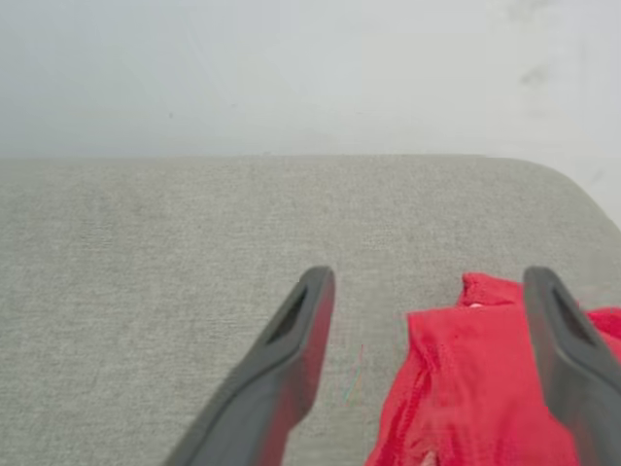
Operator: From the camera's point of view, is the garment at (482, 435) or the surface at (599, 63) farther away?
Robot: The surface at (599, 63)
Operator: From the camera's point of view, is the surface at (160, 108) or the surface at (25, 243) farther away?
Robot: The surface at (160, 108)
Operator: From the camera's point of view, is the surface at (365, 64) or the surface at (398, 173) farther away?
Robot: The surface at (365, 64)
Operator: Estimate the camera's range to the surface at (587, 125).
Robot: Approximately 21.8 inches
